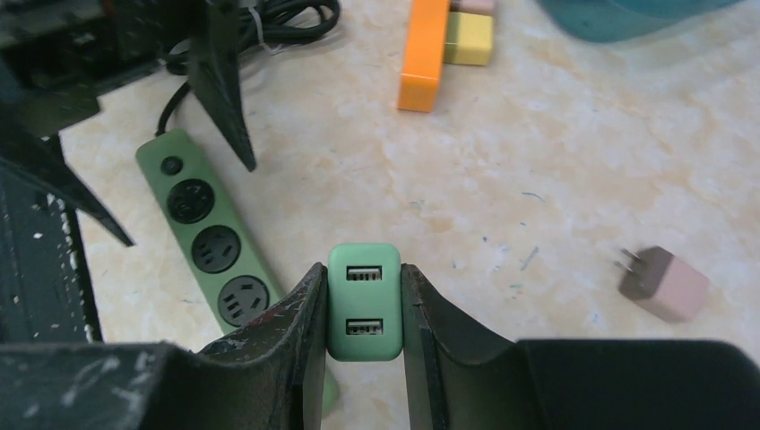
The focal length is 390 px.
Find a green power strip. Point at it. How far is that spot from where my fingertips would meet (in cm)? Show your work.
Where the fingertips would meet: at (369, 271), depth ≈ 14.9 cm
Green power strip: at (236, 279), depth ≈ 27.7 cm
Ahead = object depth - fingertip depth = 27.7 - 14.9 = 12.8 cm
Right of the fingertips ≈ -9.9 cm
Down from the fingertips ≈ 2.4 cm
Distance = sqrt(ahead^2 + right^2 + down^2) = sqrt(12.8^2 + (-9.9)^2 + 2.4^2) = 16.4 cm
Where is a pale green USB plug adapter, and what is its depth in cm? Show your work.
Location: (365, 331)
Opposite edges: (365, 244), (365, 361)
Size in pixels = 361 - 244 = 117 px
True size ≈ 3.9 cm
Distance = focal length * true size / size in pixels = 390 * 3.9 / 117 = 13.0 cm
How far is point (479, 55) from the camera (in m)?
0.352
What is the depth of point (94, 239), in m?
0.316
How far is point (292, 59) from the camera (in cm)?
36.9
